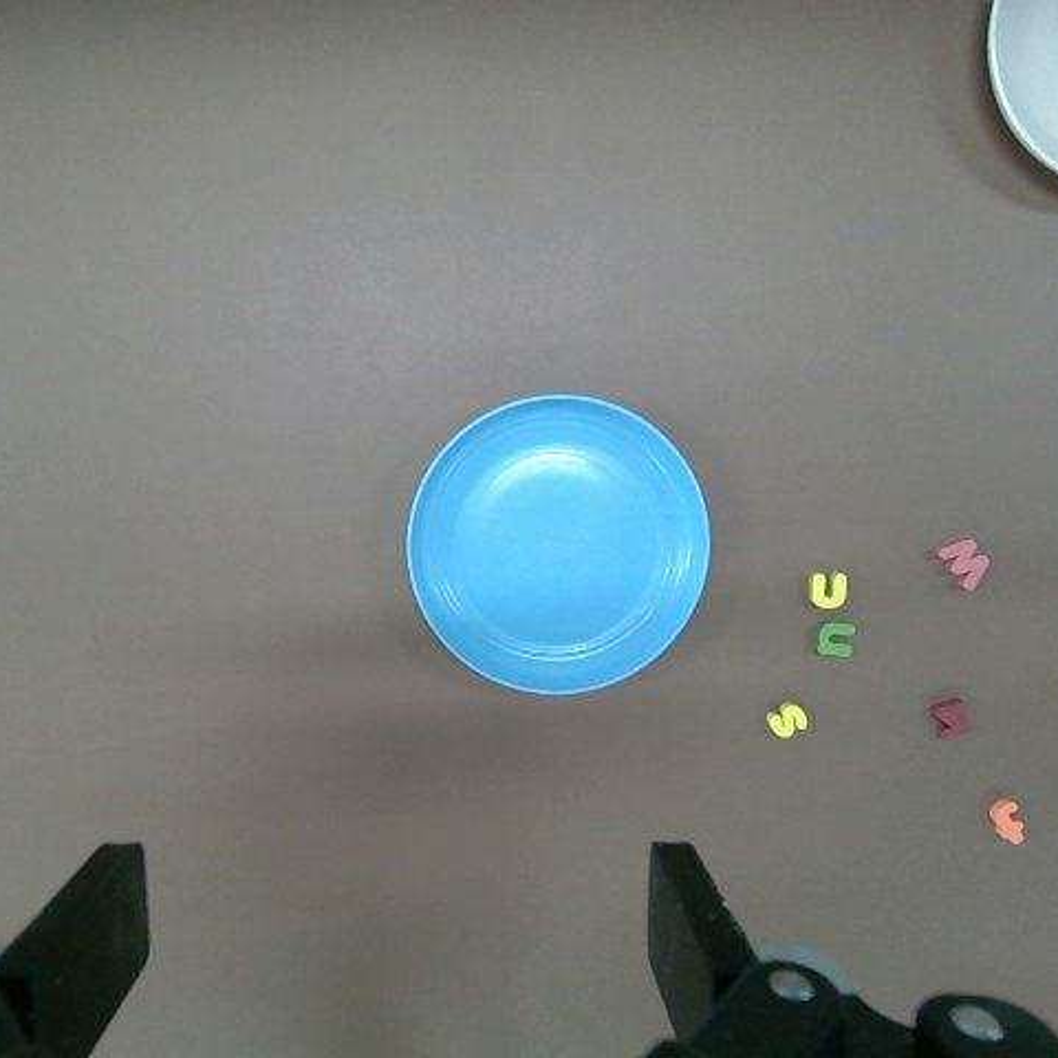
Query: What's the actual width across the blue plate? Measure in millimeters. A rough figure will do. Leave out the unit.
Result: 196
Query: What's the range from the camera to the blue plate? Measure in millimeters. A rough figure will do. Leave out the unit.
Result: 575
